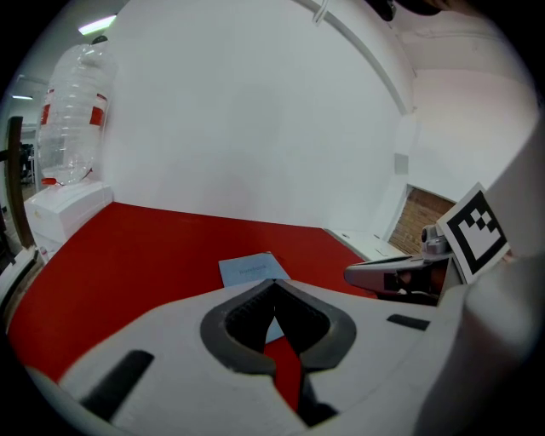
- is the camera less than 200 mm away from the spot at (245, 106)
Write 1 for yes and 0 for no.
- 0
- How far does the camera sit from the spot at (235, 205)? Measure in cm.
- 56.7 cm
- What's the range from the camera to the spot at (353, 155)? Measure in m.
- 0.722 m
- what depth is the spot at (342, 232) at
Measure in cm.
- 89.9 cm
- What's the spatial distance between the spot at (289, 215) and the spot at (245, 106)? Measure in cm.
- 56.3 cm
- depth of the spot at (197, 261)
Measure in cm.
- 28.6 cm
